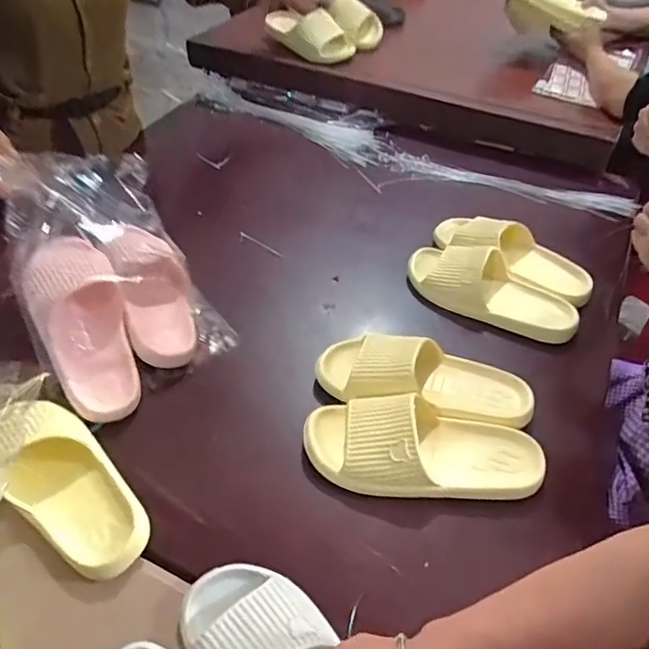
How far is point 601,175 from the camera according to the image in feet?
3.342

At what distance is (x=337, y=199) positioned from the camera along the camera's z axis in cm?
96.3

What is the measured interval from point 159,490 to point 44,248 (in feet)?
1.172

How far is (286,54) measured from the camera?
128.9cm

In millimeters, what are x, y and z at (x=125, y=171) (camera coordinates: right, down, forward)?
(-308, -237, 843)

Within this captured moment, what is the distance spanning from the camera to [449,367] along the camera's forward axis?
693 mm

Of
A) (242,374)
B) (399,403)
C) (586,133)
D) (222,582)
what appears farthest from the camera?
(586,133)

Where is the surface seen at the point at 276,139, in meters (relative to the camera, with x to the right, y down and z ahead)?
(-0.101, -0.388, 1.145)

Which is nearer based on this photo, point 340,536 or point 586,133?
point 340,536

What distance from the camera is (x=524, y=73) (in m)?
1.219

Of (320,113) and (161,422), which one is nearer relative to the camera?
(161,422)

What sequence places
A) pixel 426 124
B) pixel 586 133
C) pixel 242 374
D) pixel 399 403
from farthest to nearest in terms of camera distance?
1. pixel 426 124
2. pixel 586 133
3. pixel 242 374
4. pixel 399 403

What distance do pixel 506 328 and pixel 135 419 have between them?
0.505 metres

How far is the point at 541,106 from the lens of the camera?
1051 mm

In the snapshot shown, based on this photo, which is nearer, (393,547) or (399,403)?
(393,547)

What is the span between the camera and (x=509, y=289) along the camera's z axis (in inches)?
31.00

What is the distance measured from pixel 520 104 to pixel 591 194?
0.247 m

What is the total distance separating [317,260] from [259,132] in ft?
1.439

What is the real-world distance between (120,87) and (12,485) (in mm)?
757

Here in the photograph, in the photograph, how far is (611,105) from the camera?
99.8cm

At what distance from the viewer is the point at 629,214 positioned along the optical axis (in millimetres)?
940

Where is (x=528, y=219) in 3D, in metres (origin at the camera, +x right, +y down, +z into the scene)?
(0.379, -0.195, 1.013)

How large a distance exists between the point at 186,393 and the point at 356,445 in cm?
23.7
